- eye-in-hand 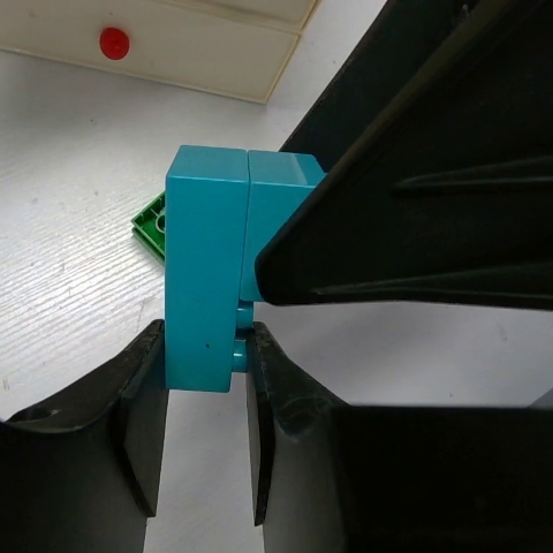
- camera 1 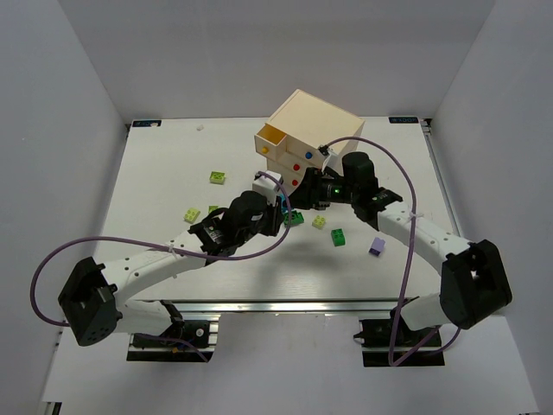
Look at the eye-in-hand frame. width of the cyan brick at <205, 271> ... 1.9 cm
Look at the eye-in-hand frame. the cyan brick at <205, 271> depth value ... 11.7 cm
